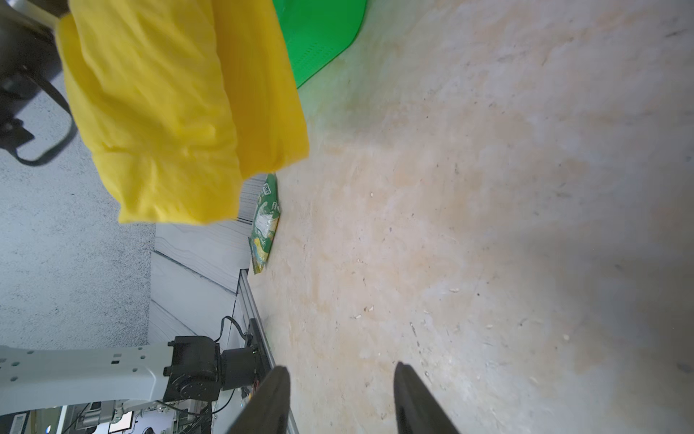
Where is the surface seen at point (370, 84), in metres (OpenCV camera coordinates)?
(0.031, -0.146, 0.270)

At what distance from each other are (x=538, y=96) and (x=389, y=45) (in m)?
0.168

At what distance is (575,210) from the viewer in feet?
0.373

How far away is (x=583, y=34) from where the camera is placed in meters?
0.119

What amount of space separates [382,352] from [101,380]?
35.7cm

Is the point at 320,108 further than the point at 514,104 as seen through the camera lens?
Yes

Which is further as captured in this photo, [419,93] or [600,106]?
[419,93]

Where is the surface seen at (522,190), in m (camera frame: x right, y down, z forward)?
(0.099, -0.018, 0.133)

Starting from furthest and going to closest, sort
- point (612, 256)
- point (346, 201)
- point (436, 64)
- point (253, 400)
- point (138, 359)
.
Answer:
1. point (138, 359)
2. point (346, 201)
3. point (436, 64)
4. point (612, 256)
5. point (253, 400)

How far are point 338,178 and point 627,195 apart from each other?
244 millimetres

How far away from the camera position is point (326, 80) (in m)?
0.362

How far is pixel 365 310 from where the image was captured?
23.4 centimetres

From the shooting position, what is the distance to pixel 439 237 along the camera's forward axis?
0.174 metres

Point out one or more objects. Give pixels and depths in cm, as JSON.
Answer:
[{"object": "shorts", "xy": [180, 105], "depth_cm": 12.0}, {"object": "green snack bag", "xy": [266, 221], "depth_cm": 47.4}]

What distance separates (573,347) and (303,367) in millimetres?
296

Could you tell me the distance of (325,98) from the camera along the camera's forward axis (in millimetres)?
362

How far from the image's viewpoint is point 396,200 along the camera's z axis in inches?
8.51

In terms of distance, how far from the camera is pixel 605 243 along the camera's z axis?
10.4 centimetres
